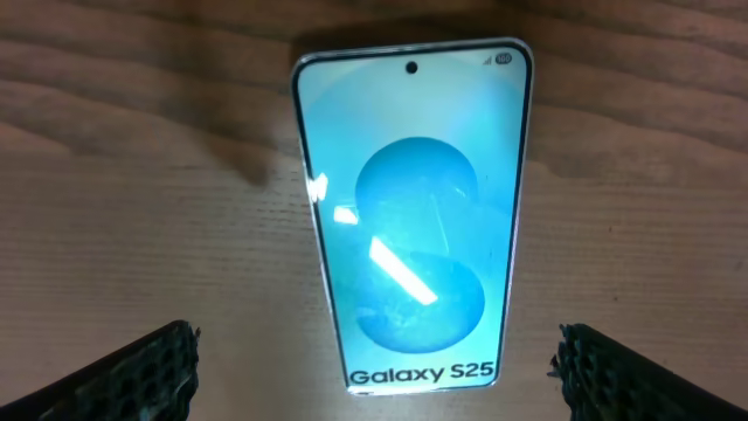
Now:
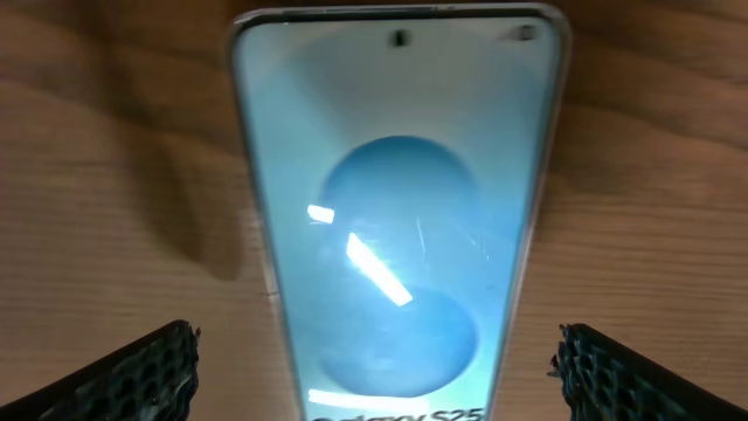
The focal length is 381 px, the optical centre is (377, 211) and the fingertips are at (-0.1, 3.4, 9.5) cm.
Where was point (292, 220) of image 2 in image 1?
[335, 205]
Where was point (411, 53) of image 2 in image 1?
[421, 77]
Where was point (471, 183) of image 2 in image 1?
[471, 170]
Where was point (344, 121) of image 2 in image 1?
[373, 128]
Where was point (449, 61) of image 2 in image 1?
[448, 81]
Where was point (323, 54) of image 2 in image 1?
[358, 81]
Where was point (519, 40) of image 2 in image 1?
[498, 64]
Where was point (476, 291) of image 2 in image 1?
[480, 258]
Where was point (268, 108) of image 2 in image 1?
[319, 121]
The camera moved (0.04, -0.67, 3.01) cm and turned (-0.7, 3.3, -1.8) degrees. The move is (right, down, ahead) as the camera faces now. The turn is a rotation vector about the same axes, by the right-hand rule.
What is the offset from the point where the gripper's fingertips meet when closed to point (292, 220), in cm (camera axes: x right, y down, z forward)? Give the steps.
Same point in image 1: (335, 205)
Lens distortion: small
With the camera's turn undone = (335, 205) rotated by (0.7, -3.3, 1.8) degrees = (313, 199)
Shift in x = 313 - 292 = 21 px
Pixels from centre = 313 - 377 = -64 px
Depth = (focal length * move right - pixels from centre * move ahead) / shift = (381 * 0.04 - (-64) * 3.01) / 21 = (15.24 - (-192.64)) / 21 = 207.88 / 21 = 9.9 cm
Right of the camera = (x - centre x) * depth / focal length = (292 - 377) * 9.9 / 381 = -2.2 cm
Down from the camera = (y - centre y) * depth / focal length = (220 - 211) * 9.9 / 381 = 0.2 cm
Offset = (right, down, depth) - fingertips = (-2.2, 0.2, 9.9) - (-0.1, 3.4, 9.5) = (-2.1, -3.2, 0.4) cm
Between the fingers? no
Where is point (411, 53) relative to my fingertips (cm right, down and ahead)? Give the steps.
Same point in image 1: (421, 77)
Lens distortion: small
With the camera's turn undone = (421, 77) rotated by (0.7, -3.3, 1.8) degrees = (403, 74)
Shift in y = 74 - 53 = 21 px
Pixels from centre = 74 - 211 = -137 px
Depth = (focal length * move down - pixels from centre * move ahead) / shift = (381 * (-0.67) - (-137) * 3.01) / 21 = (-255.27 - (-412.37)) / 21 = 157.1 / 21 = 7.5 cm
Right of the camera = (x - centre x) * depth / focal length = (411 - 377) * 7.5 / 381 = 0.7 cm
Down from the camera = (y - centre y) * depth / focal length = (53 - 211) * 7.5 / 381 = -3.1 cm
Offset = (right, down, depth) - fingertips = (0.7, -3.1, 7.5) - (-0.1, 3.4, 9.5) = (0.8, -6.5, -2.0) cm
Between the fingers? no
